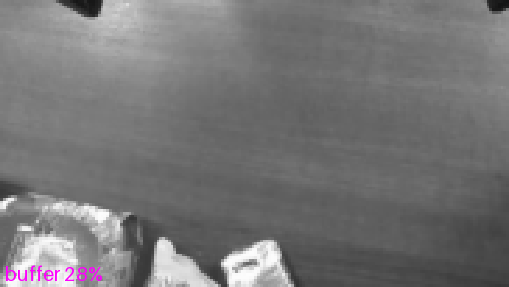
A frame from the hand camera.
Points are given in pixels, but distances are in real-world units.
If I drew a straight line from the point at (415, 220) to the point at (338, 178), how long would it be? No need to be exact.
3 inches
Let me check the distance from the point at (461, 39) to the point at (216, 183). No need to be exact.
Roughly 11 inches in a straight line.
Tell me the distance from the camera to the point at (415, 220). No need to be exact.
Depth: 14 inches.
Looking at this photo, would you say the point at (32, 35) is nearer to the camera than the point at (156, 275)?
No
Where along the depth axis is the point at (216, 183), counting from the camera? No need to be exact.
Roughly 16 inches.
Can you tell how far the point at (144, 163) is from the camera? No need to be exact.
It's 17 inches away.
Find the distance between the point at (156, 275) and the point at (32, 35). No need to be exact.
They're about 13 inches apart.
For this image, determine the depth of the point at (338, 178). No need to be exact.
That's 15 inches.
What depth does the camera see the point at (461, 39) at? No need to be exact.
14 inches, roughly.
